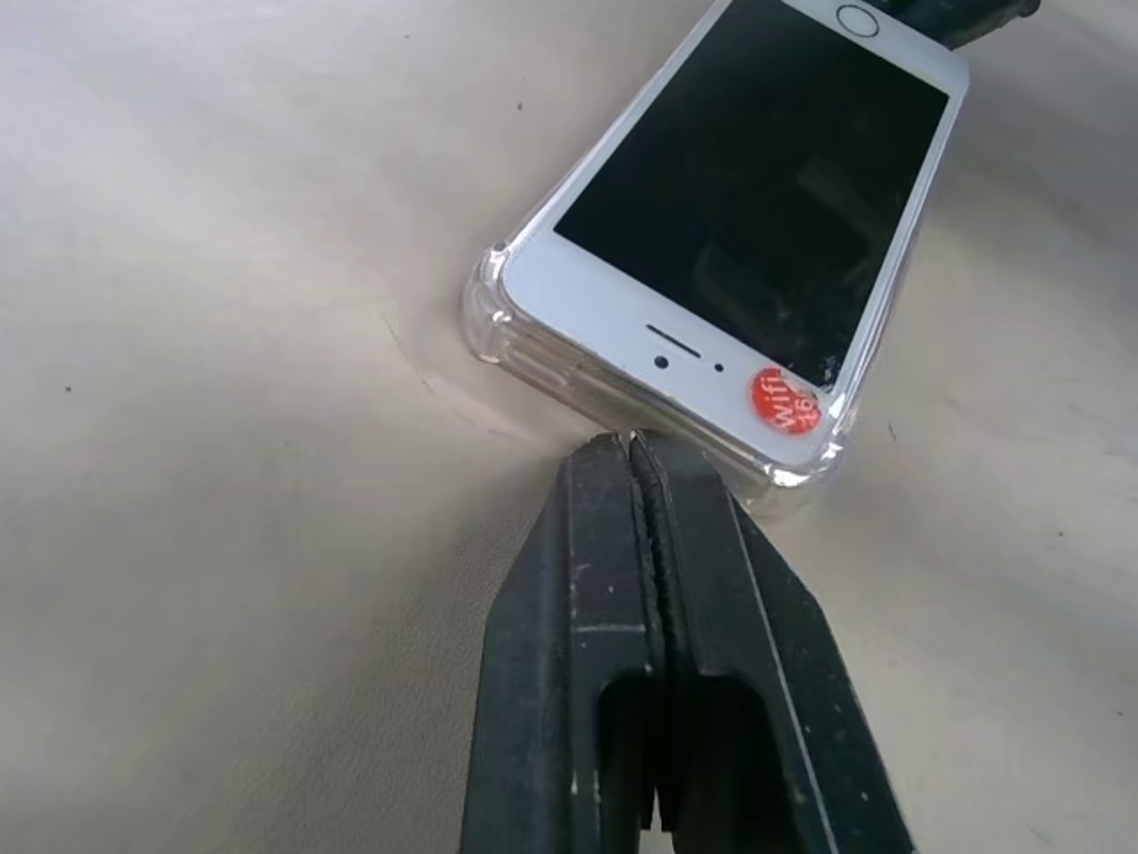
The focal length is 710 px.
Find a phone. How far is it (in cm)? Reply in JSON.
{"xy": [701, 280], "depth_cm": 11.1}
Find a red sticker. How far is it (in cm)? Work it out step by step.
Position in the image: (785, 404)
Endpoints: (752, 381), (814, 426)
Apparent size = sqrt((814 - 752)^2 + (426 - 381)^2) = 77 px
Real size ≈ 1.1 cm
Distance = focal length * real size / apparent size = 710 * 1.1 / 77 = 10.1 cm
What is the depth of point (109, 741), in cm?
7.5
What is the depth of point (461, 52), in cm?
13.5
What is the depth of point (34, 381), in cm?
9.0
